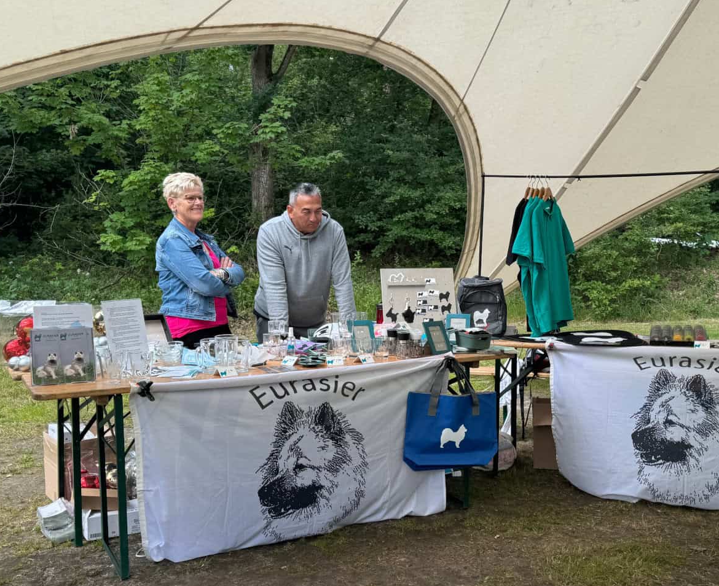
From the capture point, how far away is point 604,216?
274 inches

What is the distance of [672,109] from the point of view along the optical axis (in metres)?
5.82

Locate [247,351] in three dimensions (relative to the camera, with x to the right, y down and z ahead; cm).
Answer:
(-48, 25, 348)

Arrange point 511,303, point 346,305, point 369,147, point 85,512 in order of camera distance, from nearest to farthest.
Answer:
point 85,512 < point 346,305 < point 511,303 < point 369,147

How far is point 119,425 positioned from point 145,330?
18.1 inches

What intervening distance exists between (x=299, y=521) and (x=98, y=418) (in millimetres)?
966

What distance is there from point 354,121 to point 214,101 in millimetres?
3947

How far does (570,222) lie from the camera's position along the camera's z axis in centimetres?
688

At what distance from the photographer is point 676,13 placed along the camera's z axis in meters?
5.10

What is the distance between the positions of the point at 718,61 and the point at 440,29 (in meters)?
2.00

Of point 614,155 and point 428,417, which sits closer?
point 428,417

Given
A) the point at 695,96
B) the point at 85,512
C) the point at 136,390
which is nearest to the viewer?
the point at 136,390

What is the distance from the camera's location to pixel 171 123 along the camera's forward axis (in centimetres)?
1254

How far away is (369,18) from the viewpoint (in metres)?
4.54

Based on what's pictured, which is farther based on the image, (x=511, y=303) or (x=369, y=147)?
(x=369, y=147)

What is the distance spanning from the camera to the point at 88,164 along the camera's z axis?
14612 millimetres

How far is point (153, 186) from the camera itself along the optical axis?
12.8m

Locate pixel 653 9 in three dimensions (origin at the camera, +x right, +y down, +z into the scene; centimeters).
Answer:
(184, -177, 505)

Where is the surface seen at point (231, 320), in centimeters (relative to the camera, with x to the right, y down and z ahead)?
(-177, 39, 1116)

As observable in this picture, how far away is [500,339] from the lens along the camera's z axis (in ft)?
14.9

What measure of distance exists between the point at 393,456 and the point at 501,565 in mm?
687

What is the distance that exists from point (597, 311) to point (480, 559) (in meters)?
11.6
